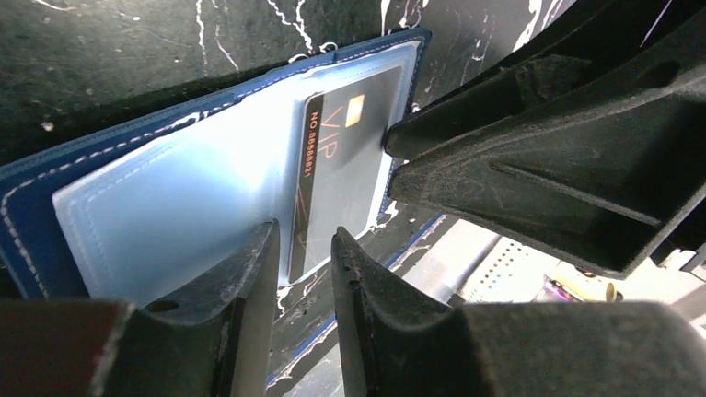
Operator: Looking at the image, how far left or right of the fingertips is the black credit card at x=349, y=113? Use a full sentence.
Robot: The lateral offset of the black credit card at x=349, y=113 from the gripper fingertips is 1.7 centimetres to the right.
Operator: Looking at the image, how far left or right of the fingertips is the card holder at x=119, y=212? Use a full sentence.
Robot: The lateral offset of the card holder at x=119, y=212 from the gripper fingertips is 4.1 centimetres to the left.
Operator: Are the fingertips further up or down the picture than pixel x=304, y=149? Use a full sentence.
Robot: In the picture, the fingertips appear further down.
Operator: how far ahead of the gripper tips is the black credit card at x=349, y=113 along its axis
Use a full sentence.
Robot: For the fingertips to be even with the black credit card at x=349, y=113, the arm must advance 2.7 centimetres.
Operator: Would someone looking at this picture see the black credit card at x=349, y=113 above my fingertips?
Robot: Yes.
